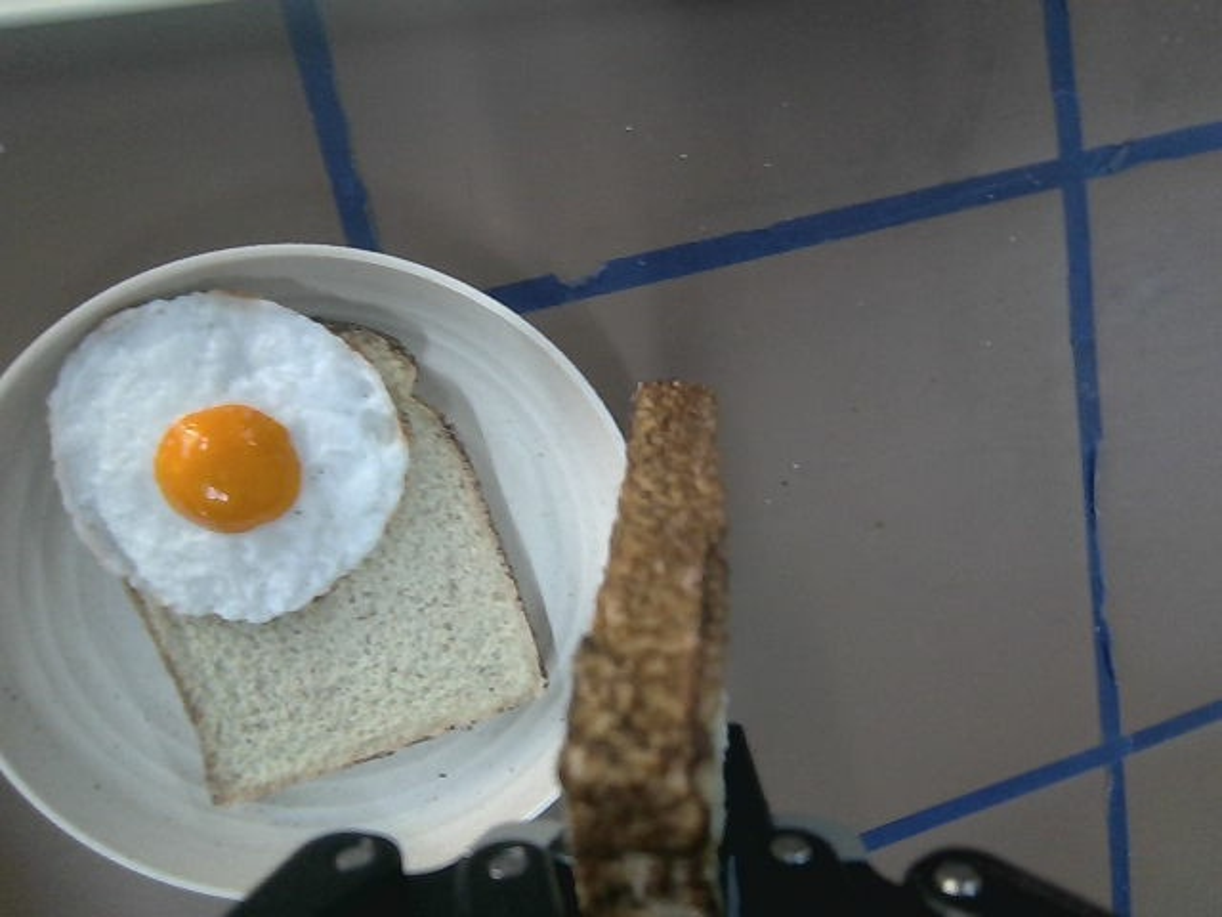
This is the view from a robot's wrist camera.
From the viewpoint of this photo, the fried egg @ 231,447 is 23.6 centimeters away.
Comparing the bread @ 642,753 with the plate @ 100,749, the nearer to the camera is the bread.
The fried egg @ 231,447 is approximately 9.3 centimeters in width.
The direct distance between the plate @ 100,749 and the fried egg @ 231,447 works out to 10.9 centimeters.
